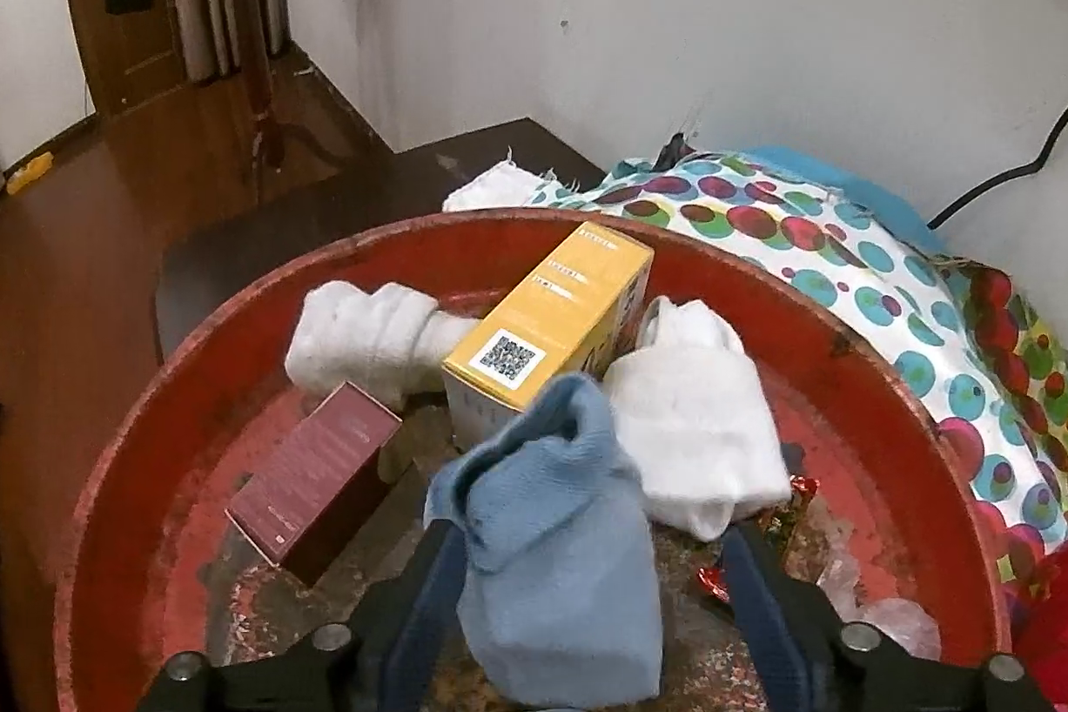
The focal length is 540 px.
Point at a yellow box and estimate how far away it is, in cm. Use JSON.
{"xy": [563, 319], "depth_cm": 16.6}
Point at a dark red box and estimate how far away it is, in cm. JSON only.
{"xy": [317, 488], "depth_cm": 14.4}
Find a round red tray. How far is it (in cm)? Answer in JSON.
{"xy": [148, 535], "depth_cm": 14.0}
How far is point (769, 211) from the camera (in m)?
0.27
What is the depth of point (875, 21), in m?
0.26
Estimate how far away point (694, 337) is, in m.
0.18
